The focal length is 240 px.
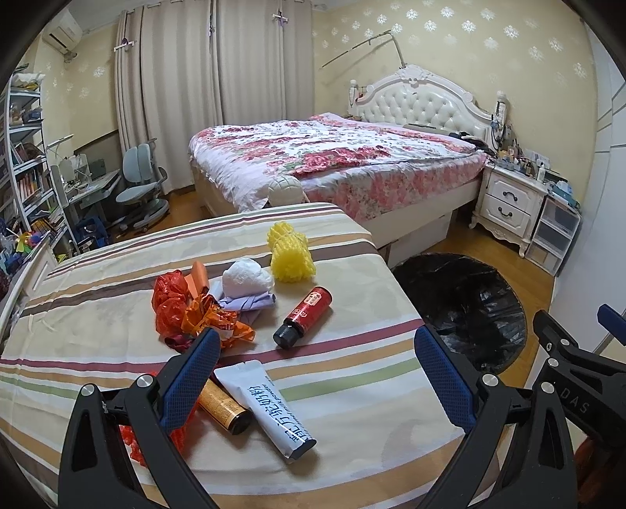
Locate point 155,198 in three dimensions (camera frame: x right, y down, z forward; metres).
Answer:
(-1.719, -0.693, 2.084)

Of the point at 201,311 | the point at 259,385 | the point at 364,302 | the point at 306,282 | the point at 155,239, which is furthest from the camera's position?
the point at 155,239

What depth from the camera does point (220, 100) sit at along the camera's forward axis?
83.51 inches

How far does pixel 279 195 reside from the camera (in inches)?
22.66

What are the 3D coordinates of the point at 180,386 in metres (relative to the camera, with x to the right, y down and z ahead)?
(-0.048, 0.043, 0.066)

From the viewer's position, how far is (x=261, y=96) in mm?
2373

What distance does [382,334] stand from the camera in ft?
0.721

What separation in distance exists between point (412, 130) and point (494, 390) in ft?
6.551

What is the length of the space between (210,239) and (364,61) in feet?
10.068

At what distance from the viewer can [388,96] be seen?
6.746 feet

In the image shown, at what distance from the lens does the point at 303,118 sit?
2855mm

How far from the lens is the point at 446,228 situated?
4.766ft

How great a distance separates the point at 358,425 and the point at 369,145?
1041mm

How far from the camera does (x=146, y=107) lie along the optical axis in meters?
1.662

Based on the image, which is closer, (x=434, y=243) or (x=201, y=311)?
(x=201, y=311)

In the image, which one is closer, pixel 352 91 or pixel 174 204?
pixel 174 204

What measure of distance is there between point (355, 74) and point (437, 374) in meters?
3.328

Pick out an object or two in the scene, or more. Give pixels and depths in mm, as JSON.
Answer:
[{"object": "white nightstand", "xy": [508, 199], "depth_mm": 1265}, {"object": "lilac paper", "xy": [250, 303], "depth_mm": 227}, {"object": "white powder sachet", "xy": [270, 410], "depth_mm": 137}, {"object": "white wad", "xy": [246, 276], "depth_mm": 232}, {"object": "orange-gold can", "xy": [225, 407], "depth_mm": 140}, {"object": "bin", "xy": [462, 309], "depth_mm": 439}]
